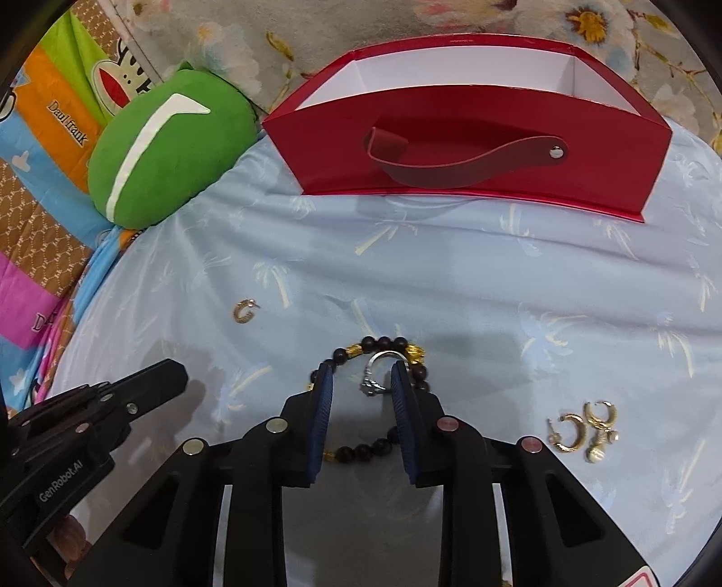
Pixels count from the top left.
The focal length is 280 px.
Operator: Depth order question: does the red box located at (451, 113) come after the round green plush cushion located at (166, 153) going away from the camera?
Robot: No
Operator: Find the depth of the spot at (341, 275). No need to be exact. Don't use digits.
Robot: Seventeen centimetres
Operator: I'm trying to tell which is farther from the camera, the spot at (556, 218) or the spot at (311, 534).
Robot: The spot at (556, 218)
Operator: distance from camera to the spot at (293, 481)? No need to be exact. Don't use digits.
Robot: Six centimetres
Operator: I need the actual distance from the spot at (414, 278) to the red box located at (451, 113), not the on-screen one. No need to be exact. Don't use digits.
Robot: Eleven centimetres
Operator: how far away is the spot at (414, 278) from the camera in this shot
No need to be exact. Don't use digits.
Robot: Sixteen centimetres
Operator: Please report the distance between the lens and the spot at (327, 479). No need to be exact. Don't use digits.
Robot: Eleven centimetres
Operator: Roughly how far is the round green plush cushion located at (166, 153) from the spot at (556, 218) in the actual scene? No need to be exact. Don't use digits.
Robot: Fifty-three centimetres
